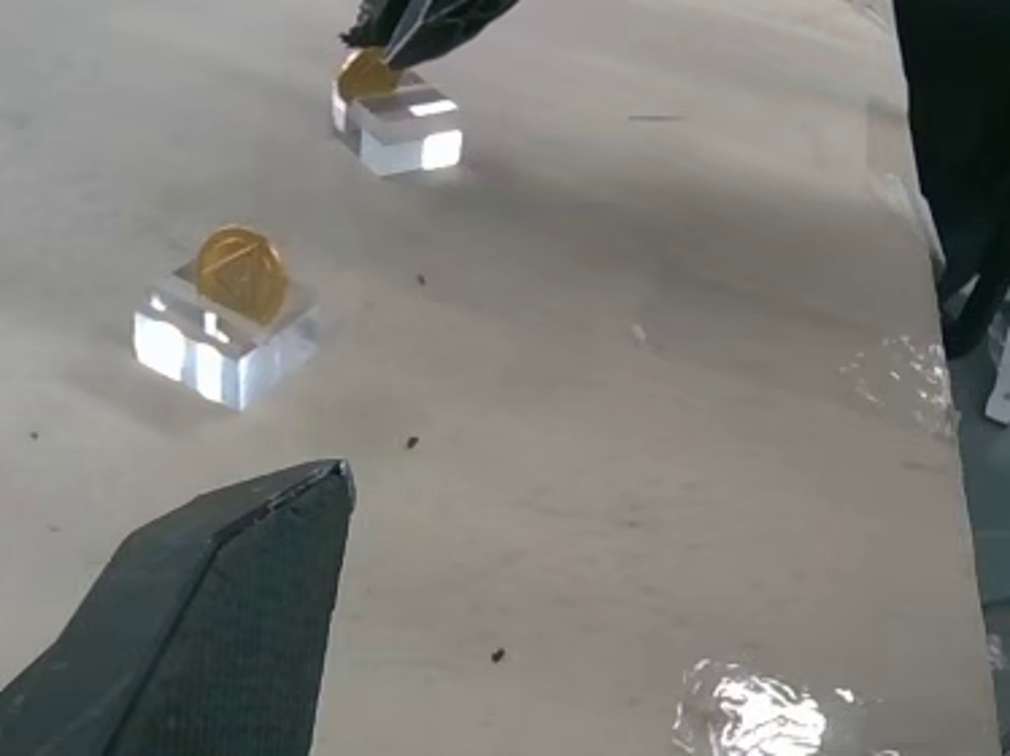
For a two-finger grasp, how wide is the gold coin at (241, 276)? Tell me briefly. Answer: Somewhere near 0.020 m.
